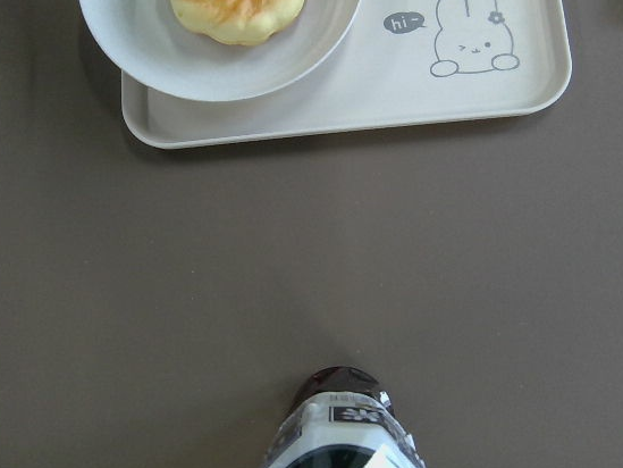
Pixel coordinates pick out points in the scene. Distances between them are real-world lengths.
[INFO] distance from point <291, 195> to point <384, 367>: 5.1 inches
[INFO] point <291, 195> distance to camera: 14.3 inches
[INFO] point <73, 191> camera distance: 14.7 inches
